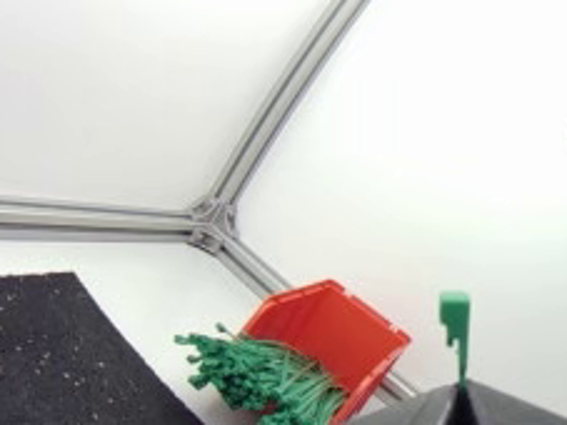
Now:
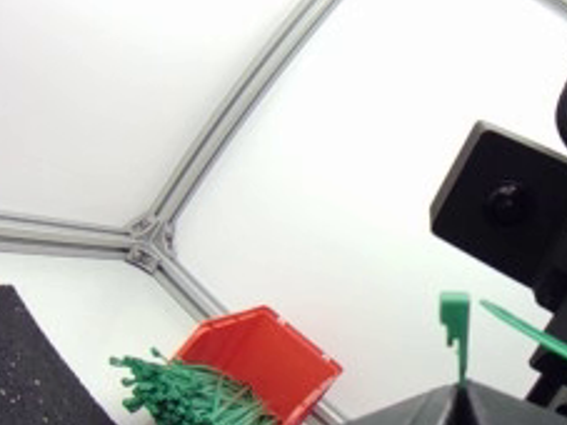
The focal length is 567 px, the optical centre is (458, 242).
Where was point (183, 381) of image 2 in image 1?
[250, 356]
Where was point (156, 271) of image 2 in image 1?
[218, 251]
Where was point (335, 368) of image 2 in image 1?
[403, 339]
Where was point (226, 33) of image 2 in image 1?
[276, 13]
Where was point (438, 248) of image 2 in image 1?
[502, 215]
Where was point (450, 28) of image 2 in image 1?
out of view
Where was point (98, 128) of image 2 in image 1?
[153, 114]
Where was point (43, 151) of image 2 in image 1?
[99, 139]
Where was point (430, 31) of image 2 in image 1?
out of view
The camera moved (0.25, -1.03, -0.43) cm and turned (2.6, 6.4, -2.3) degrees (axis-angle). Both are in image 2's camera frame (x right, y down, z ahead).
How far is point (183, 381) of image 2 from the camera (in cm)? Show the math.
In image 1: (250, 356)
Lens distortion: too large to triangulate
Depth by eye ≈ 48.8 cm
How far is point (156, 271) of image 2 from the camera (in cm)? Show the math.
In image 1: (218, 251)
Lens distortion: too large to triangulate
Depth by eye ≈ 85.1 cm
